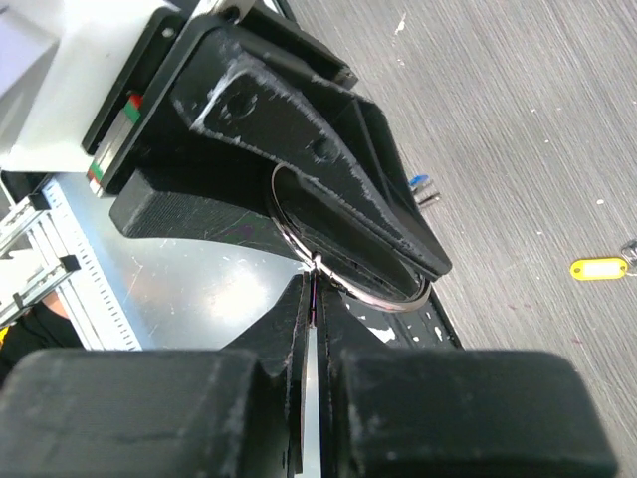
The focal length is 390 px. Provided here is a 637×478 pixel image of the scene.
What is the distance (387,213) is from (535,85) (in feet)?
1.151

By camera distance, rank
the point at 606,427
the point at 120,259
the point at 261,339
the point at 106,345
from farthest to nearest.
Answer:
1. the point at 106,345
2. the point at 120,259
3. the point at 606,427
4. the point at 261,339

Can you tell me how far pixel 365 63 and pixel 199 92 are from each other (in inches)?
15.67

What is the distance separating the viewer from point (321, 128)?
0.113 metres

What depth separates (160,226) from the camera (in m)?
0.120

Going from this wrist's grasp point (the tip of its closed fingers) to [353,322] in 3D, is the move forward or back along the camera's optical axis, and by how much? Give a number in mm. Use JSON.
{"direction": "back", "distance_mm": 52}

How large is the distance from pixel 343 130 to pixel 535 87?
0.340m

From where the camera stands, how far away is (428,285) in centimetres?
17.0

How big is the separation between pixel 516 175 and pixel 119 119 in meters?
0.404

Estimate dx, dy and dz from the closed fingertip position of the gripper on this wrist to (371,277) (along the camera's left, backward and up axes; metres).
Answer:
(-0.023, -0.006, 0.003)

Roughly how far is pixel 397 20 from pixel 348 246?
0.375 metres

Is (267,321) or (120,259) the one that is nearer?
(267,321)

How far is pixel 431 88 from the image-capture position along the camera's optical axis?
425 mm

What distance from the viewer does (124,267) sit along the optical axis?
24.43 inches

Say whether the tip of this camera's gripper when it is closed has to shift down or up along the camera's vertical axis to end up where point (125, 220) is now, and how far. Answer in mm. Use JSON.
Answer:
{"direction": "up", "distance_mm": 23}

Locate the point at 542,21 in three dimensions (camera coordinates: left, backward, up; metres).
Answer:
(-0.220, -0.381, 0.214)

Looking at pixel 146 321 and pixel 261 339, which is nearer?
pixel 261 339

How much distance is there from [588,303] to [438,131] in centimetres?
24.2

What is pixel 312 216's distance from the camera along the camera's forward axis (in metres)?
0.146

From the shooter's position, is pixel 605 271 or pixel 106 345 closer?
pixel 605 271

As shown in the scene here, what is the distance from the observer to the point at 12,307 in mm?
702

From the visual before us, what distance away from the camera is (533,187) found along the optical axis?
407mm

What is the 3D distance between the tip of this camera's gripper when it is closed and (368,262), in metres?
0.024

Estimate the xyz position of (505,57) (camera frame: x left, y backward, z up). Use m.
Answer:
(-0.190, -0.396, 0.186)

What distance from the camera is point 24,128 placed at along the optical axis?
92 mm

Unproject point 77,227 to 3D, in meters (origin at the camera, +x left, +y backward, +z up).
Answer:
(0.405, -0.645, 0.019)

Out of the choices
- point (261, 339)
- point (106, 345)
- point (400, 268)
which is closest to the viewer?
point (261, 339)
